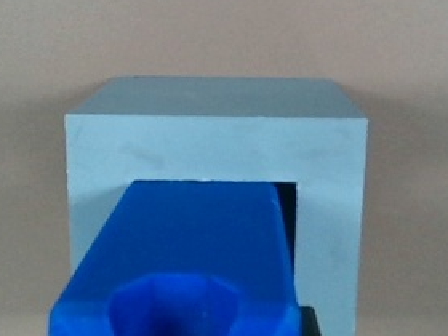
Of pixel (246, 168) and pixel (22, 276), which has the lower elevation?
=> pixel (22, 276)
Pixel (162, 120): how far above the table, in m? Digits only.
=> 0.080
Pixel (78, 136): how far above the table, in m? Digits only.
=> 0.081
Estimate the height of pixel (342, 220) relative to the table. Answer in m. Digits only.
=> 0.081
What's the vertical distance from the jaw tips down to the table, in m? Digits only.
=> 0.116
